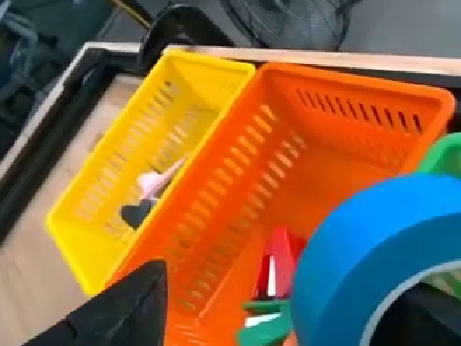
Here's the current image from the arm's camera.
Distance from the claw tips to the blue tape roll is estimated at 1.6 inches.
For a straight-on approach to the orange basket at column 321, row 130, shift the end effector 1.6 inches right and 0.1 inches up.
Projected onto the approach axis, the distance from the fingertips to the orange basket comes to 5.8 inches.
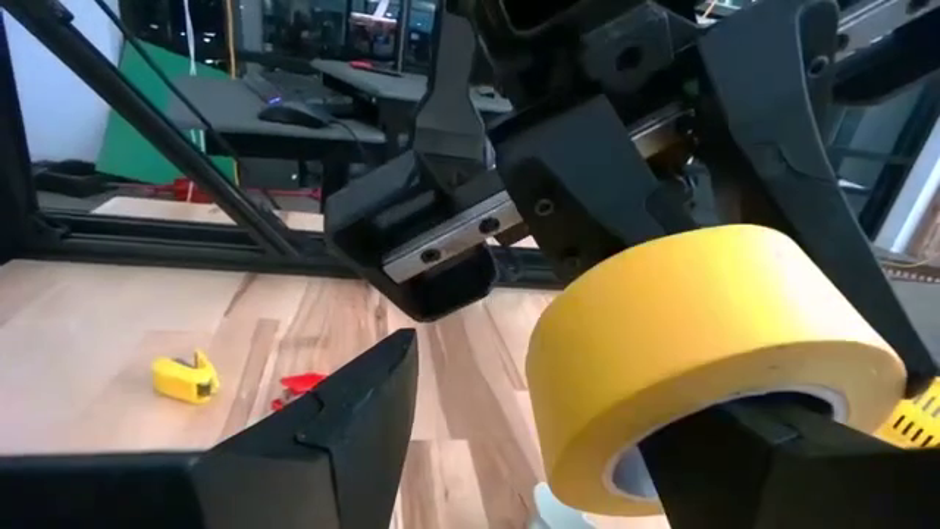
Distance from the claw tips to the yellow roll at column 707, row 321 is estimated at 1.9 inches.
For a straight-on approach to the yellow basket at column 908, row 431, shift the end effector 12.5 inches right and 7.5 inches down.
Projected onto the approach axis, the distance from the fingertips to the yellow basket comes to 7.8 inches.
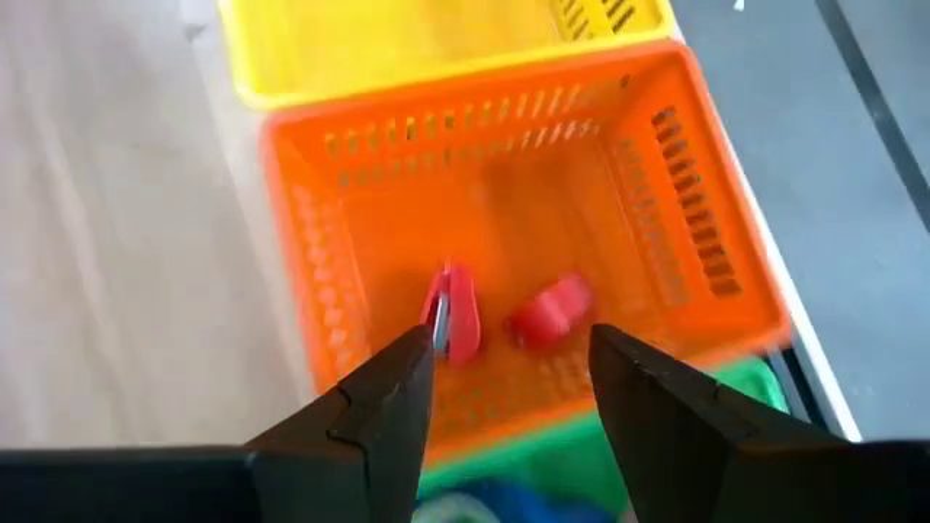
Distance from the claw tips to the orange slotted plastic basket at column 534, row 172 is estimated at 4.7 inches.
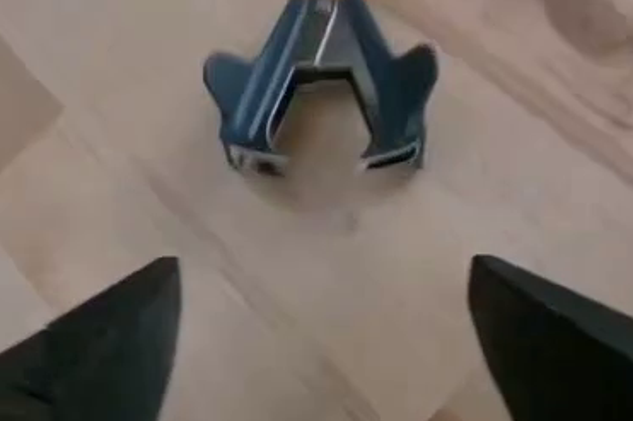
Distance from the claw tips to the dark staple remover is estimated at 2.5 inches.
